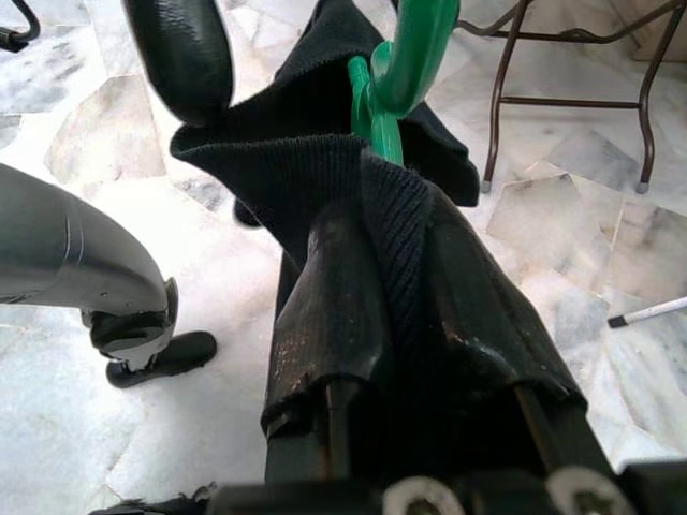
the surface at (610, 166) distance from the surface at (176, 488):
129.6 cm
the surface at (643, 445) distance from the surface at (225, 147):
107.8 cm
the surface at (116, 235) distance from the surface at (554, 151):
115.3 cm
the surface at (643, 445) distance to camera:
86.7 cm
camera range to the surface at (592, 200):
112.7 cm
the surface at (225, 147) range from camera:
10.2 cm
